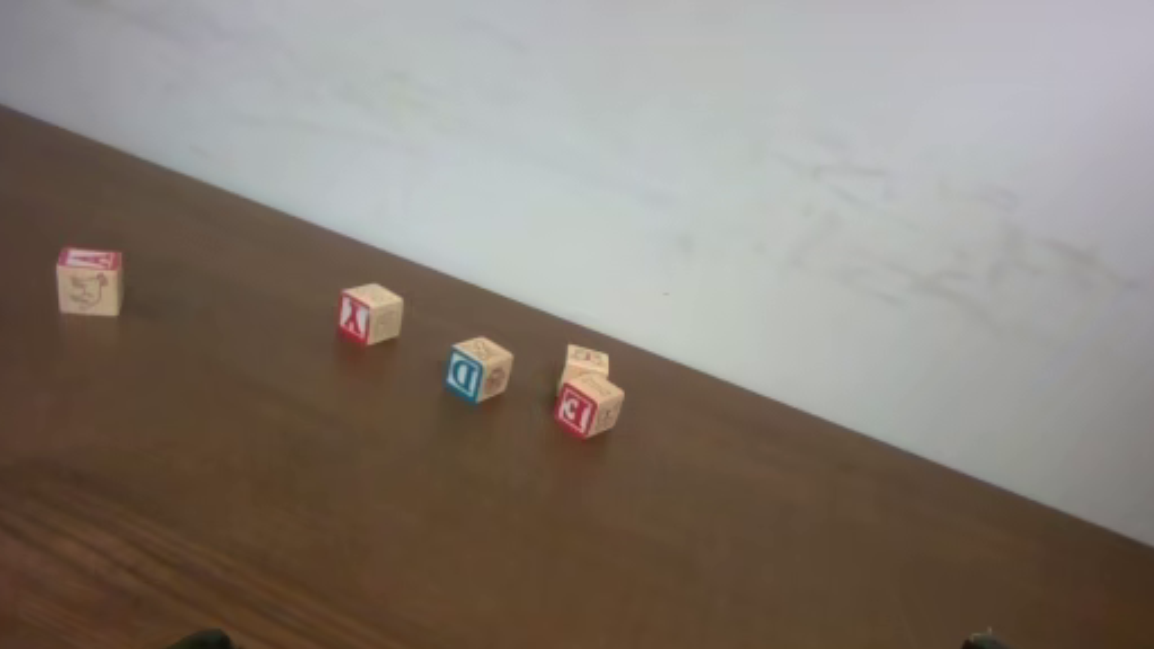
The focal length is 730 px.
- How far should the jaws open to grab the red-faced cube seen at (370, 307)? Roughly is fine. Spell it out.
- four centimetres
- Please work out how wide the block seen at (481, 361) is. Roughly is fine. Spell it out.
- four centimetres
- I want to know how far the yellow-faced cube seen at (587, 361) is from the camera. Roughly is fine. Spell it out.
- fifty-one centimetres
